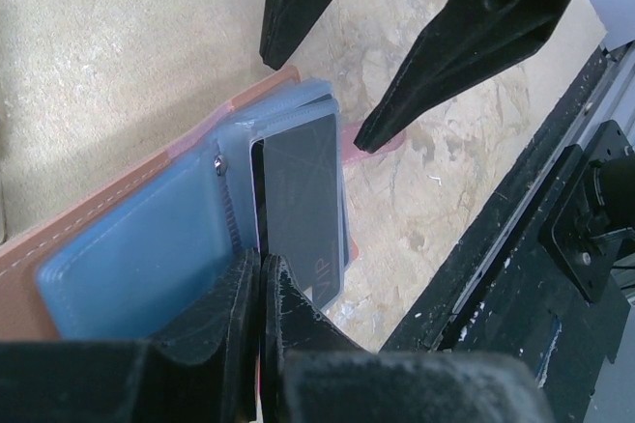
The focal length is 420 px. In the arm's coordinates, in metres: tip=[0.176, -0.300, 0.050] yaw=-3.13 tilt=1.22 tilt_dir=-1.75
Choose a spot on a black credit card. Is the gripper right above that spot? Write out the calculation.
Black credit card: at (295, 161)
Spot straight below the gripper: (223, 276)
Offset right in the picture ≈ 0.004 m
Offset up in the picture ≈ 0.034 m
Picture right, in the arm's axes = (cos(yaw), sin(yaw)) = (cos(-3.13), sin(-3.13)) = (-1.000, -0.012)
Picture up, in the arm's axes = (-sin(yaw), cos(yaw)) = (0.012, -1.000)
Move = offset right × picture right + offset up × picture up = 0.004 × (-1.000, -0.012) + 0.034 × (0.012, -1.000) = (-0.004, -0.034) m
New position = tip + move = (0.176, -0.300) + (-0.004, -0.034) = (0.172, -0.334) m
Distance to move = √((-0.004)² + (-0.034)²) = 0.034 m
Lined up (within 0.02 m)? 0.034 ≥ 0.02, so no
